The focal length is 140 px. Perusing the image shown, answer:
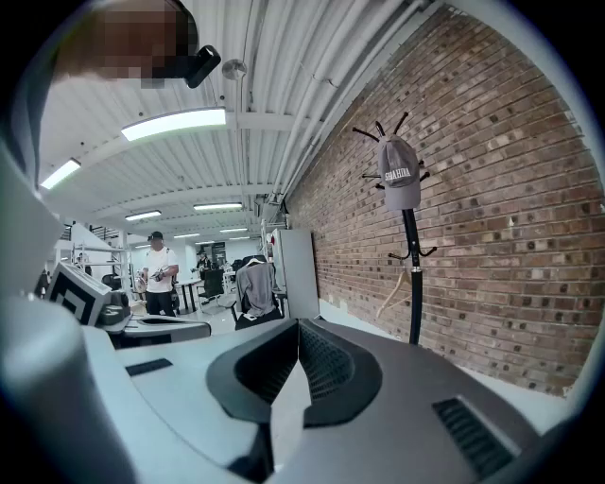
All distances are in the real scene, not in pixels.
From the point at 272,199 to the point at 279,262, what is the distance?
190.2 centimetres

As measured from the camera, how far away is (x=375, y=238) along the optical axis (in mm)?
1150

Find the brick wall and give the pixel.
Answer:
(501,207)

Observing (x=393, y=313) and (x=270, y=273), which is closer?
(x=393, y=313)

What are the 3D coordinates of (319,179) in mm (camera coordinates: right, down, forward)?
(275, -956, 1960)

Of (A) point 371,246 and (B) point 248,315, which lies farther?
(B) point 248,315

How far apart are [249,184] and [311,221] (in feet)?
6.51

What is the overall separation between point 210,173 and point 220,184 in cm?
50.6

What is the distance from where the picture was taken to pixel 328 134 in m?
1.59

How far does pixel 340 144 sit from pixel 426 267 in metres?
1.50

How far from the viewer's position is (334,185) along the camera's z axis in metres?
1.65

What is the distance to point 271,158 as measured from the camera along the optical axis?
7.915 feet

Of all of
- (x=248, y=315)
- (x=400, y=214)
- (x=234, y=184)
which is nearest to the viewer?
(x=400, y=214)

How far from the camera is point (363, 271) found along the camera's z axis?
4.330 ft

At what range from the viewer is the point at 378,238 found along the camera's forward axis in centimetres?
111.9

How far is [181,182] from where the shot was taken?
96.64 inches

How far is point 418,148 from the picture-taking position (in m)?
0.67

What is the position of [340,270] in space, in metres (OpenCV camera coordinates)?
(0.481, 0.316, 1.679)
